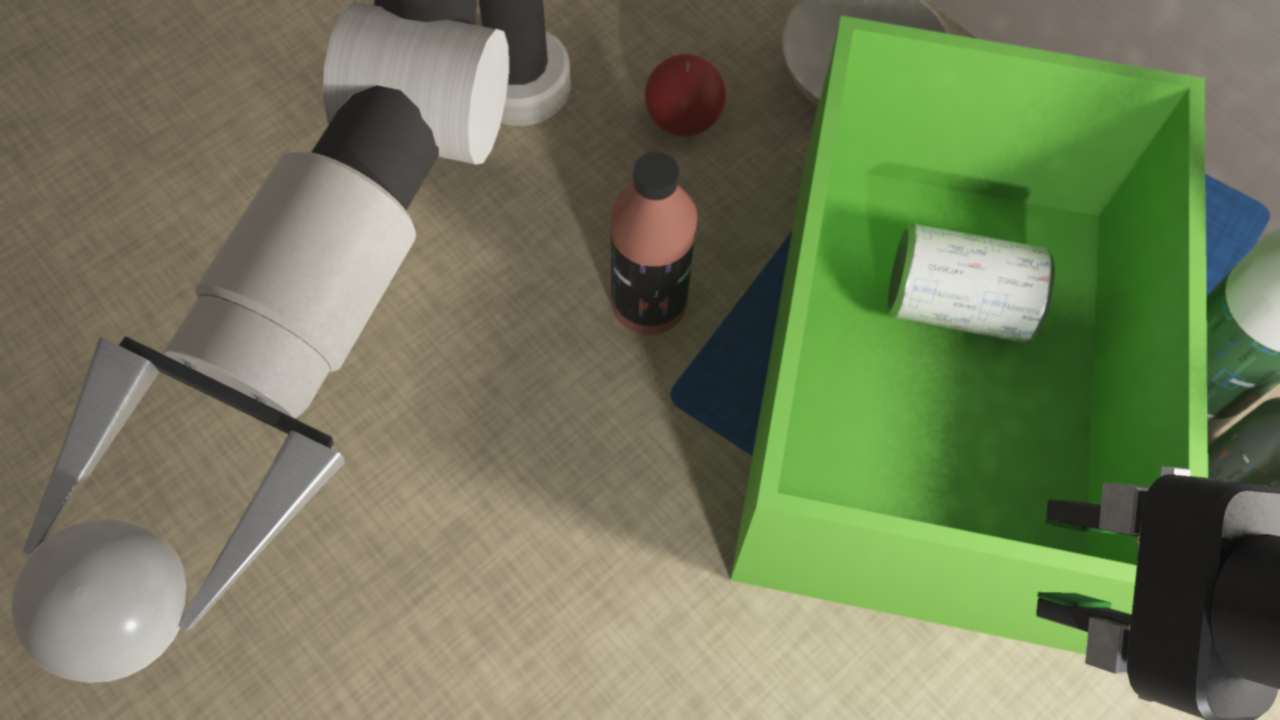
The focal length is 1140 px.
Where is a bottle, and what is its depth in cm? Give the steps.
Location: (652, 247)
Edges: (611, 243), (693, 243)
Size in the image = 693 - 611 = 82 px
True size ≈ 5.8 cm
Distance from the camera = focal length * true size / size in the image = 1140 * 5.8 / 82 = 80.6 cm
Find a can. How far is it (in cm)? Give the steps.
Location: (971, 283)
Edges: (892, 269), (1050, 298)
Size in the image = sqrt((1050 - 892)^2 + (298 - 269)^2) = 161 px
True size ≈ 11.7 cm
Distance from the camera = focal length * true size / size in the image = 1140 * 11.7 / 161 = 82.8 cm
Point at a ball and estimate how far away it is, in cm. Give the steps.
Location: (99, 600)
Edges: (99, 519), (99, 681)
Size in the image = 681 - 519 = 162 px
True size ≈ 6.4 cm
Distance from the camera = focal length * true size / size in the image = 1140 * 6.4 / 162 = 45.0 cm
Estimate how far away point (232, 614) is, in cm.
80.4
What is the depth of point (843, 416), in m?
0.874
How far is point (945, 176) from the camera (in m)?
0.952
